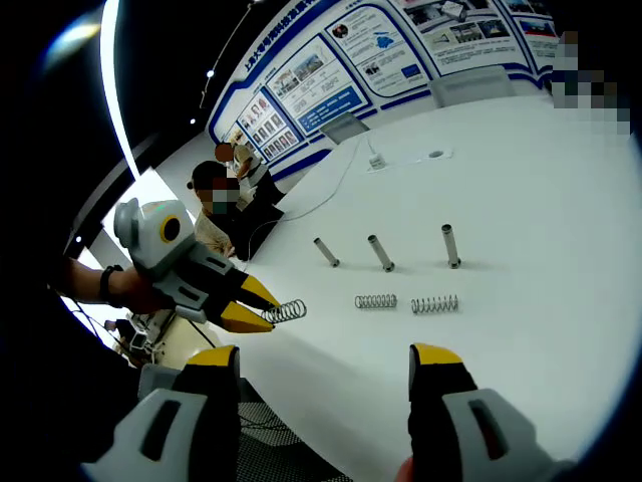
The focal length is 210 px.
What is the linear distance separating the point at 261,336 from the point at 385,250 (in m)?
0.251

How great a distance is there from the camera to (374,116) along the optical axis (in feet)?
6.544

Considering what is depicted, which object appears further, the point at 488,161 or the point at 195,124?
the point at 195,124

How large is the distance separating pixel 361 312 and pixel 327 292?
7.9cm

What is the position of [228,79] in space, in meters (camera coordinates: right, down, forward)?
(-1.557, -2.707, 2.309)

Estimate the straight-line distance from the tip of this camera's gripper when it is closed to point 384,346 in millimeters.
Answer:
106

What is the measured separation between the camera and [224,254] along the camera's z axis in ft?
2.716

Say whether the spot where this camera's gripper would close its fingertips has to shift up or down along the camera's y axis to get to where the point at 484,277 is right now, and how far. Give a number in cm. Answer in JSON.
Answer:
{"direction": "up", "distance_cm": 3.0}

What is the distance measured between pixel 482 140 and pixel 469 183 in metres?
0.212

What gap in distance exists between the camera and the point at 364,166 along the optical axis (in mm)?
635

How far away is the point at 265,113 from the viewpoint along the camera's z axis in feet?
8.721

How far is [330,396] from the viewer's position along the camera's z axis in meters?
0.190

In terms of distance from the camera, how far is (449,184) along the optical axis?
0.327m

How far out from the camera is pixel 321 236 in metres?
0.462

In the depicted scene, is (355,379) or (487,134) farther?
(487,134)

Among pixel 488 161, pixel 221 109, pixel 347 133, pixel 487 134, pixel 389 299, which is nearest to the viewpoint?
pixel 389 299

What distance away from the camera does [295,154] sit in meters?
3.105

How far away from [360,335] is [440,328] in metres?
0.093

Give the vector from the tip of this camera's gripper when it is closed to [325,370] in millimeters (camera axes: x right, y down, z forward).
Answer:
(-4, 81, 95)

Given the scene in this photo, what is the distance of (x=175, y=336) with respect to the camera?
2.681 meters

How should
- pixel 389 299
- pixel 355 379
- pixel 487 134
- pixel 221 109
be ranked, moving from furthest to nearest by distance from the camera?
pixel 221 109
pixel 487 134
pixel 389 299
pixel 355 379

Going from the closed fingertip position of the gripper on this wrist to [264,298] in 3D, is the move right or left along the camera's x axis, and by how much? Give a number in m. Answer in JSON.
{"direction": "left", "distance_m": 0.063}

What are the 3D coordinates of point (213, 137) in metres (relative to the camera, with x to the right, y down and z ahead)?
(-2.487, -2.474, 3.740)

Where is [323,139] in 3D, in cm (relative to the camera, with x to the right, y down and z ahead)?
(-2.3, -149.6, 261.9)

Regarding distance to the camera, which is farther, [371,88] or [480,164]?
[371,88]

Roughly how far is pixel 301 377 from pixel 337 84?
257.0 centimetres

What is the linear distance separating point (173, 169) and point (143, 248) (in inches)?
183.02
